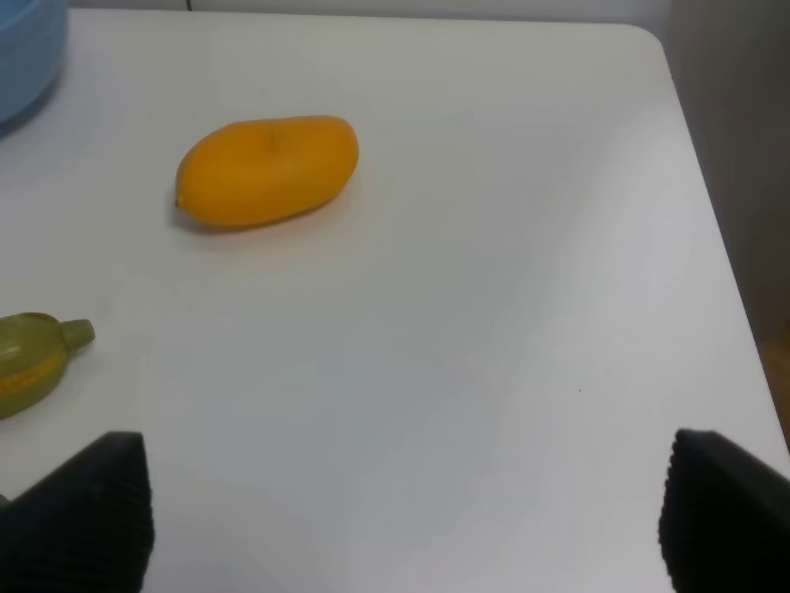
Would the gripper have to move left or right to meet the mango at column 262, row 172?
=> left
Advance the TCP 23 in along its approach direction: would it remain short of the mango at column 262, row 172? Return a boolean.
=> false
